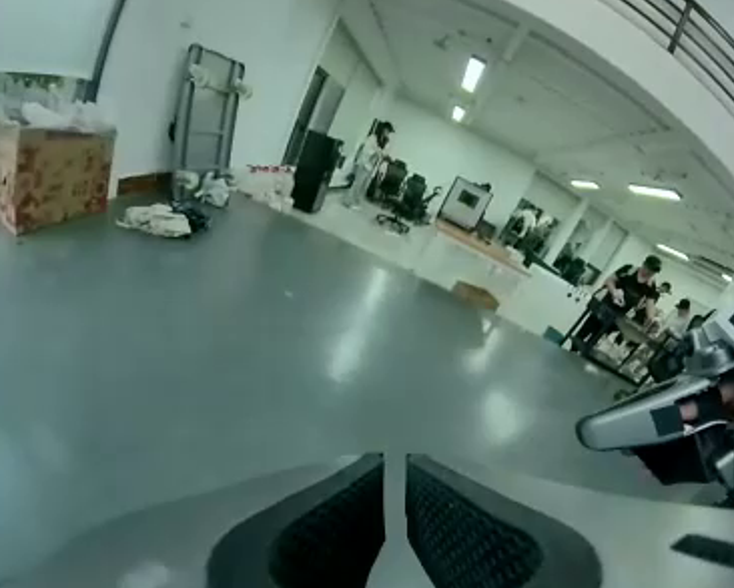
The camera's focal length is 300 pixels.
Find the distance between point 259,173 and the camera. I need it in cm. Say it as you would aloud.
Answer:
three hundred nine centimetres
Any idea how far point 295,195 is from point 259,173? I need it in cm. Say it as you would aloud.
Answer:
eighty-seven centimetres
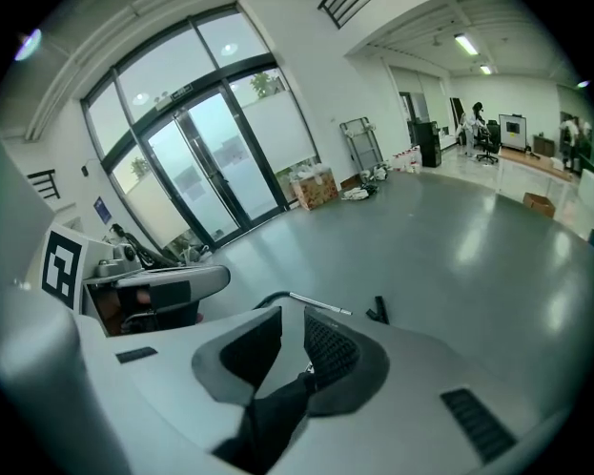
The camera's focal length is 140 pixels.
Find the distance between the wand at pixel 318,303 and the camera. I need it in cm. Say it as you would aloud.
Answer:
ninety-two centimetres
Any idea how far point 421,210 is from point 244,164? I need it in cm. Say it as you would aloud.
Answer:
two hundred forty-eight centimetres
